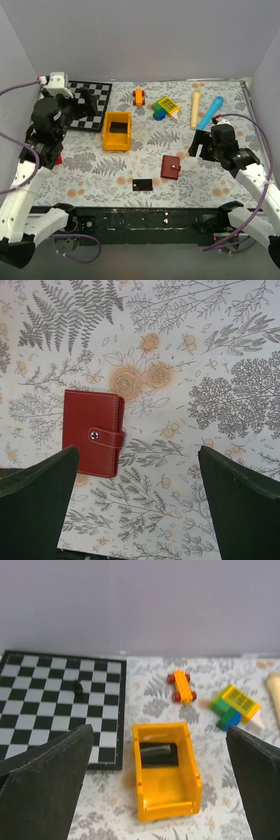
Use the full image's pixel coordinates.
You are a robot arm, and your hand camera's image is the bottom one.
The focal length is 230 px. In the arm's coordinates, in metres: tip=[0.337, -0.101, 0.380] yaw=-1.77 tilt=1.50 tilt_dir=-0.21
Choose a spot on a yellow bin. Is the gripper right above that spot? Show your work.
Yellow bin: pixel (165, 795)
Where the gripper would land: (124, 820)
Gap right in the image ≈ 0.080 m
Gap up in the image ≈ 0.051 m
Image right, in the arm's axes = (cos(yaw), sin(yaw)) = (cos(-1.77), sin(-1.77)) = (-0.198, -0.980)
Image up, in the arm's axes = (-sin(yaw), cos(yaw)) = (0.980, -0.198)
Move = gap right × image right + gap up × image up = 0.080 × (-0.198, -0.980) + 0.051 × (0.980, -0.198) = (0.034, -0.088) m
New position = tip + move = (0.337, -0.101) + (0.034, -0.088) = (0.371, -0.189) m
Length of the move = √(0.034² + (-0.088)²) = 0.094 m
Lined up (within 0.02 m)? 0.094 ≥ 0.02, so no
